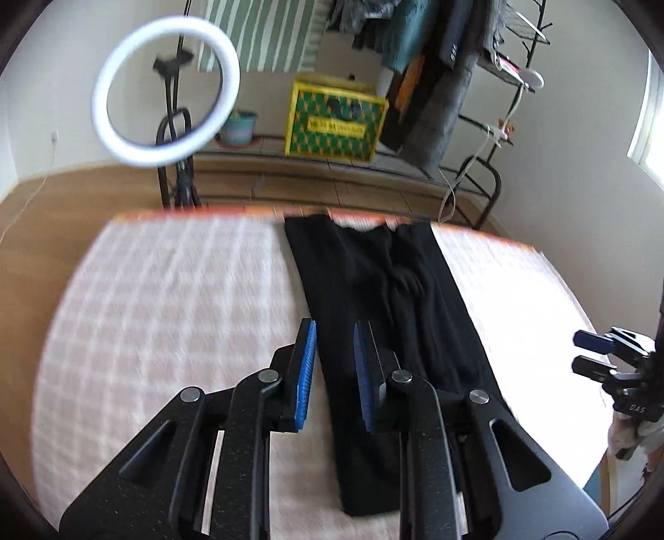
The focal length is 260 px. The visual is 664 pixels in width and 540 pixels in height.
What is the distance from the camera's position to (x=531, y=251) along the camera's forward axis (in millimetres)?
611

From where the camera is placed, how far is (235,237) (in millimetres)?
375

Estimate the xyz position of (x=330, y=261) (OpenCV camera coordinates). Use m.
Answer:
(-0.005, 0.000, 0.360)

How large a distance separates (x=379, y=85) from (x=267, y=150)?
1.774ft

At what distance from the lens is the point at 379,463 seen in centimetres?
17.9

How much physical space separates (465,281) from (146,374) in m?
0.49

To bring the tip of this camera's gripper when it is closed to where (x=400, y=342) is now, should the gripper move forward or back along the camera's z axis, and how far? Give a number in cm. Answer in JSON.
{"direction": "forward", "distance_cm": 13.6}

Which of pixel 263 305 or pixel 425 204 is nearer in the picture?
pixel 263 305

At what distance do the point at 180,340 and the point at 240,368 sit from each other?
8.0cm

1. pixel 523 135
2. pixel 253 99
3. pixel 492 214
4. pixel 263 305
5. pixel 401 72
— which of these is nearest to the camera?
pixel 263 305

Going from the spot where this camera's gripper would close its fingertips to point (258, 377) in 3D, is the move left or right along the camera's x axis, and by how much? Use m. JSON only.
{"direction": "left", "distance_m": 0.025}

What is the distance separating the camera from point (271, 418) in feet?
0.21

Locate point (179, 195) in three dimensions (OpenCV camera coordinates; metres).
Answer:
(-0.296, -0.126, 0.412)

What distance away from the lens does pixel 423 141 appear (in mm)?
737

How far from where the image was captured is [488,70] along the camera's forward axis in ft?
2.46

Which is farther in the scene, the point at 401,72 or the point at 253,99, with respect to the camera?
the point at 253,99

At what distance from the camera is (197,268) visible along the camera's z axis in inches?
12.52

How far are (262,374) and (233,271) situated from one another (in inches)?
10.65

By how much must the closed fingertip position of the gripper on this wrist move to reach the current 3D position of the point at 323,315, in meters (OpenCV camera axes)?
(-0.011, 0.029, 0.168)

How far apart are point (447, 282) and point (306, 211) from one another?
0.27 metres

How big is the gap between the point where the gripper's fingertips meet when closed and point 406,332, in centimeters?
17.0

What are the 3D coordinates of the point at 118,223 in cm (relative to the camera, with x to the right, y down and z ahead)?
(-41.9, -7.4, 36.1)

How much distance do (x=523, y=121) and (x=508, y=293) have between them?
4.664ft

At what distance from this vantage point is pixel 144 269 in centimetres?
30.1

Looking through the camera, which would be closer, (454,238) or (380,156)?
(454,238)

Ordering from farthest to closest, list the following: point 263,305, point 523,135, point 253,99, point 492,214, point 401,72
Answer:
point 492,214, point 523,135, point 253,99, point 401,72, point 263,305

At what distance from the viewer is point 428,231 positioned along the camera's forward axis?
47.2cm
